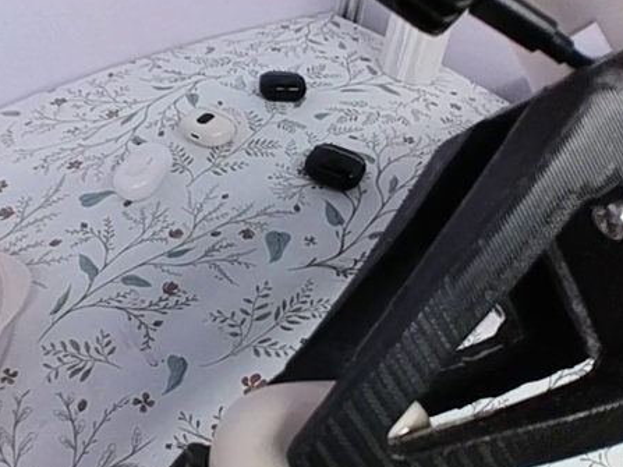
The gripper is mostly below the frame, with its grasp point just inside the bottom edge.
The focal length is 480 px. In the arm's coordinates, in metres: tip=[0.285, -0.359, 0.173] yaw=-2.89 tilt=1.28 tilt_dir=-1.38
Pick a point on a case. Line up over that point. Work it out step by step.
Case: at (282, 455)
Spot straight below the gripper: (325, 464)
Offset right in the picture ~ -0.012 m
Offset up in the picture ~ -0.006 m
Picture right, in the arm's axes = (cos(yaw), sin(yaw)) = (cos(-2.89), sin(-2.89)) = (-0.969, -0.249)
Picture up, in the arm's axes = (-sin(yaw), cos(yaw)) = (0.249, -0.969)
Move = offset right * picture right + offset up * picture up = -0.012 * (-0.969, -0.249) + (-0.006) * (0.249, -0.969) = (0.010, 0.009) m
New position = tip + move = (0.285, -0.359) + (0.010, 0.009) = (0.295, -0.350) m
Distance to move = sqrt(0.010**2 + 0.009**2) = 0.013 m
Lined up before moving (within 0.02 m)? 0.013 < 0.02, so yes
